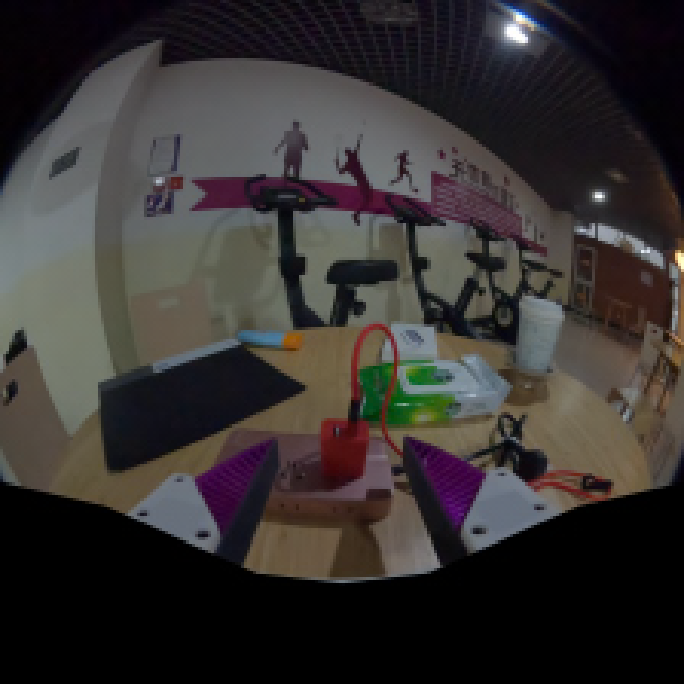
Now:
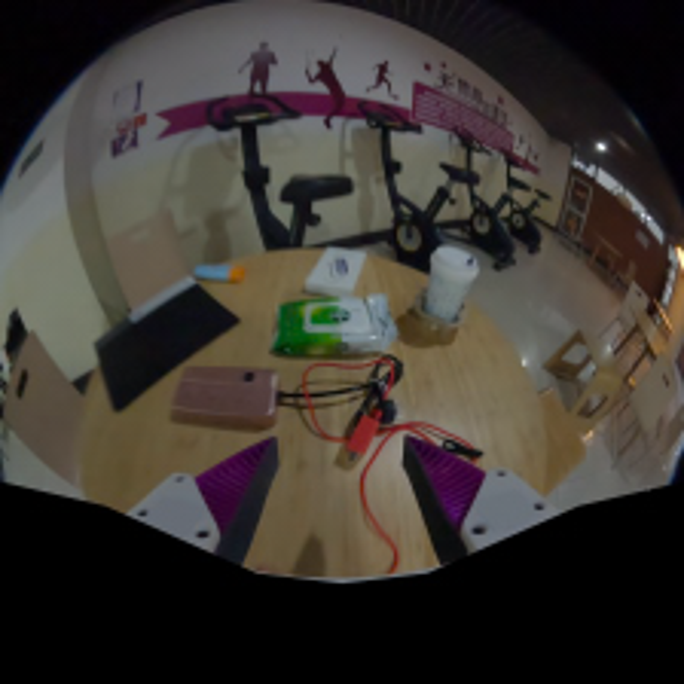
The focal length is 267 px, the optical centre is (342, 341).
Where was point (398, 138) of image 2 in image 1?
[422, 233]
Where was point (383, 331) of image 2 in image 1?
[494, 388]
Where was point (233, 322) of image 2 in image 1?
[297, 389]
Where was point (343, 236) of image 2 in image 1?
hidden
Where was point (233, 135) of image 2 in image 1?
[268, 220]
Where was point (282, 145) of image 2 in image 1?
[314, 238]
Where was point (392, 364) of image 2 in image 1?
[512, 422]
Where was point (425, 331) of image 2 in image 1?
[521, 389]
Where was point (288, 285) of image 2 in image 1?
hidden
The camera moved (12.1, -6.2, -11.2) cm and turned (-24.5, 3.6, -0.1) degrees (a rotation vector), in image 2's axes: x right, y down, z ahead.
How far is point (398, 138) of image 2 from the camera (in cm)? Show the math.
Same point in image 1: (422, 233)
Lens distortion: too large to triangulate
Depth by eye ≈ 192.9 cm
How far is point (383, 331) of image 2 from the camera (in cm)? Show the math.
Same point in image 1: (494, 388)
Lens distortion: too large to triangulate
Depth by eye ≈ 44.6 cm
